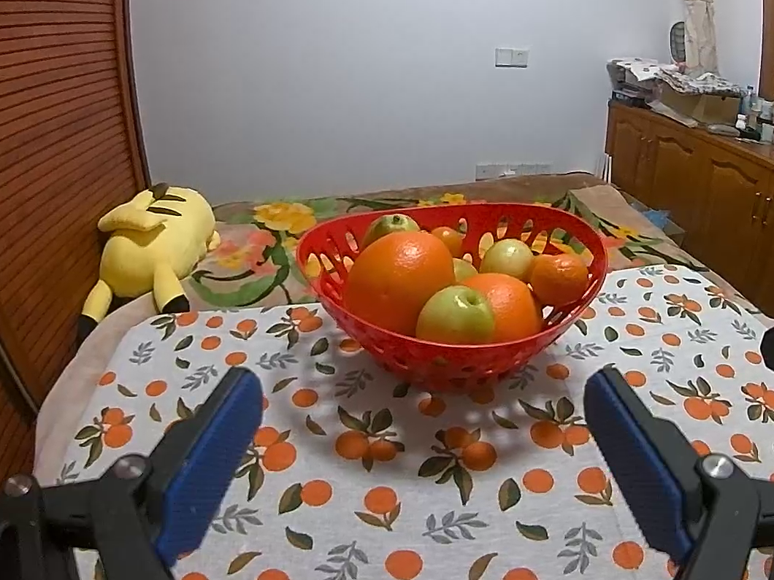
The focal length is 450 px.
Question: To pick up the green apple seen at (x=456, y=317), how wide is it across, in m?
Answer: 0.048 m wide.

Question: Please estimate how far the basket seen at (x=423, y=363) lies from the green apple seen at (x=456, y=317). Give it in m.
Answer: I get 0.039 m.

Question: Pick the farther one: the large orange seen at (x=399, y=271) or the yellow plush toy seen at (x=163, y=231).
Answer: The yellow plush toy is further.

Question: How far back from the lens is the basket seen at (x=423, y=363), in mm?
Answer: Somewhere near 287 mm.

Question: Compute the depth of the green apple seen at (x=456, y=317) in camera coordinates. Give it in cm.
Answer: 27.8 cm from the camera.

